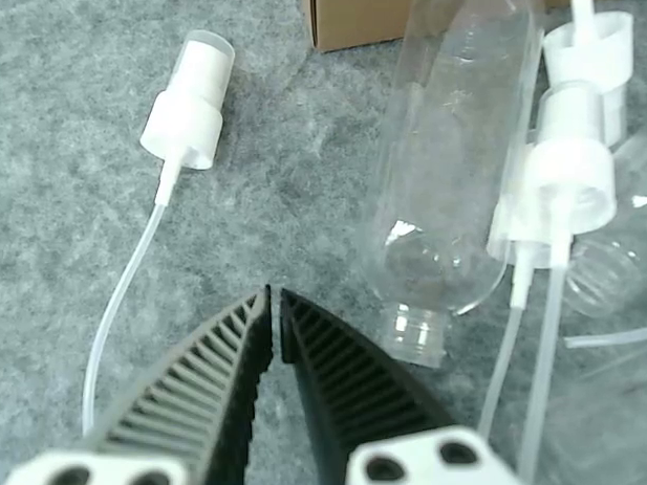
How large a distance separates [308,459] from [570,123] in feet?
0.38

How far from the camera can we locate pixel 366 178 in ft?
0.51

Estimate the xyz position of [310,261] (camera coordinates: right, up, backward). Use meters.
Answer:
(-0.004, -0.006, -0.148)

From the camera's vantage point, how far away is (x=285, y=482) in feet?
0.42

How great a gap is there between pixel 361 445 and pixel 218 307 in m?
0.08

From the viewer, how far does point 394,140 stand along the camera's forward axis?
0.16 m

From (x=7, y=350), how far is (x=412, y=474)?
0.429 feet

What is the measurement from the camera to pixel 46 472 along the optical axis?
70mm

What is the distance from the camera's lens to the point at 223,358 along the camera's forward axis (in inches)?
4.11

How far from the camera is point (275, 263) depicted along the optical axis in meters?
0.15

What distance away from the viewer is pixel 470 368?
138mm

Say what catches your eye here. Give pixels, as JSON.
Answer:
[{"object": "open-necked bottle", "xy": [458, 173]}]

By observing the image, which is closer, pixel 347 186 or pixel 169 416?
pixel 169 416

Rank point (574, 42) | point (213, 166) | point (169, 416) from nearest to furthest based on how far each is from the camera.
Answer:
point (169, 416)
point (574, 42)
point (213, 166)

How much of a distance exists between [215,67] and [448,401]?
128 mm

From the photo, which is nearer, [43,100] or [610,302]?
[610,302]

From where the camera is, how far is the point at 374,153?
15.9cm

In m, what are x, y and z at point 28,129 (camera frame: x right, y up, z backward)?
(-0.104, 0.040, -0.167)
